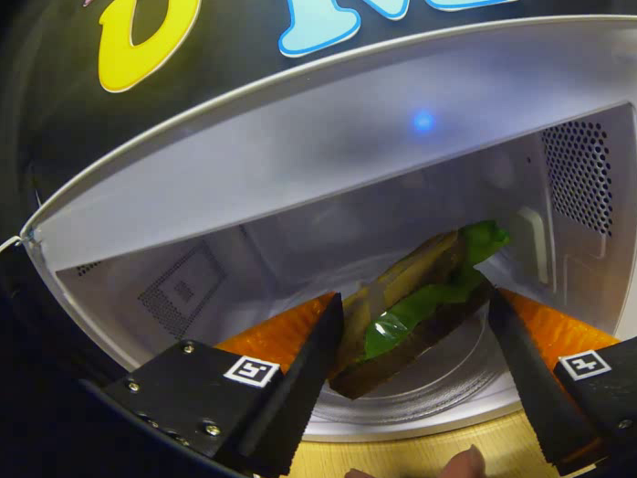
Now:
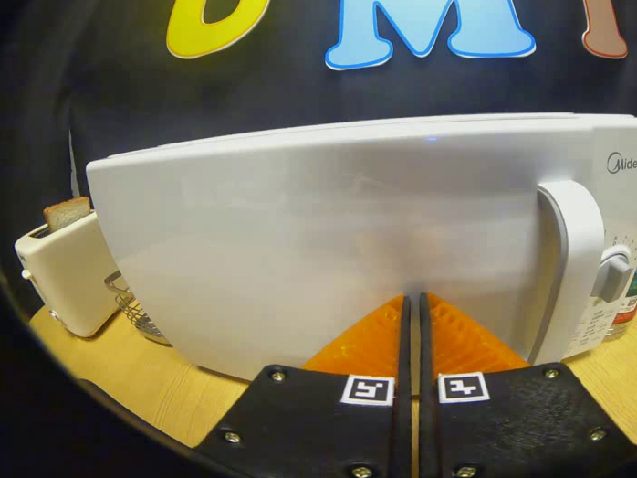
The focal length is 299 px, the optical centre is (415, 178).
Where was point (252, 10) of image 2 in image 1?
[182, 16]
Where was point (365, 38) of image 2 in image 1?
[323, 13]
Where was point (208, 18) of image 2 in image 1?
[137, 39]
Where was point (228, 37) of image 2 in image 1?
[162, 53]
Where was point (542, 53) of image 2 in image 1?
out of view
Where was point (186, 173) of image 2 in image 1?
moved
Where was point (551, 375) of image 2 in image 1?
on the gripper
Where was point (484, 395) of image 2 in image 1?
on the gripper
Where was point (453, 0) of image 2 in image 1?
out of view
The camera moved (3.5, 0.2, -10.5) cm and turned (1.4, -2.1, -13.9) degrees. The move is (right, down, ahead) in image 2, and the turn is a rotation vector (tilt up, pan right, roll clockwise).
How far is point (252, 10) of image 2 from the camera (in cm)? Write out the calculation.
Match in image 1: (182, 16)
Lens distortion: too large to triangulate
Estimated depth ≈ 41.1 cm
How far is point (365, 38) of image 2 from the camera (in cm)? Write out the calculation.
Match in image 1: (323, 13)
Lens distortion: too large to triangulate
Estimated depth ≈ 43.8 cm
